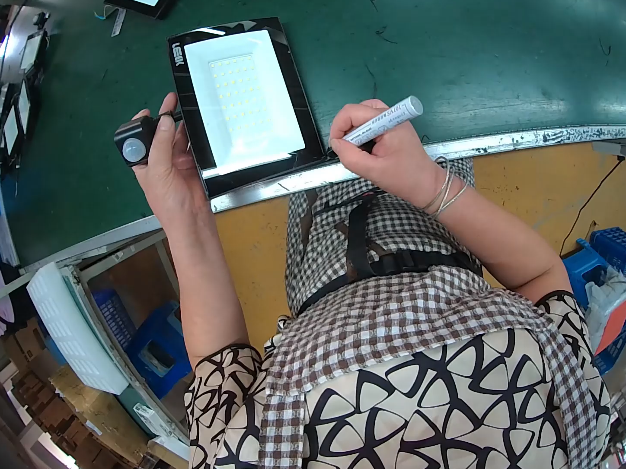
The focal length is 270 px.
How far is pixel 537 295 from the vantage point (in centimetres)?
20.8

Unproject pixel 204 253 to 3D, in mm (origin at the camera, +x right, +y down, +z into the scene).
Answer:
(-110, 20, 253)

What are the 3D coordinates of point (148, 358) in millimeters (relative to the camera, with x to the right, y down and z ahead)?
(-848, 654, 1075)

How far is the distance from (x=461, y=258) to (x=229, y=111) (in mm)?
311

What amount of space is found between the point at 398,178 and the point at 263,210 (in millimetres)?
971

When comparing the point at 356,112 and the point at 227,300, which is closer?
the point at 356,112

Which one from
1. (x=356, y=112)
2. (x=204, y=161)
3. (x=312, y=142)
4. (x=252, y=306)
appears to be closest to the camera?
(x=356, y=112)

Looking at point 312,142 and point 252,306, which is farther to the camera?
point 252,306

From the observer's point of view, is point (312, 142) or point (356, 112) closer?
point (356, 112)

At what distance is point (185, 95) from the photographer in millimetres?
208

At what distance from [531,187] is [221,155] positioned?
4.360 feet

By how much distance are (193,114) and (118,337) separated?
6.885 feet

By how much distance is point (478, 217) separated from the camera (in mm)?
230

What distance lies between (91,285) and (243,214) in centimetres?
144.6

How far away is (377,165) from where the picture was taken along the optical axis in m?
0.218

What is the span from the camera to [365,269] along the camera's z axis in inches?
10.91

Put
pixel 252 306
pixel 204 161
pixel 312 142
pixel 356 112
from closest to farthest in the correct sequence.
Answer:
pixel 356 112 < pixel 204 161 < pixel 312 142 < pixel 252 306

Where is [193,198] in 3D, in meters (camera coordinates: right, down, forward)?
(-0.114, -0.034, 0.233)

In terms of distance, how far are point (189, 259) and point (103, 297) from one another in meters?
1.946

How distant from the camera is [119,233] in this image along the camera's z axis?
38.4 centimetres

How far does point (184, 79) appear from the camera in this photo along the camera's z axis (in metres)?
0.204

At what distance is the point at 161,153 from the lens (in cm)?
19.8

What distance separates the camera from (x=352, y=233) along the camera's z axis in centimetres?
31.4
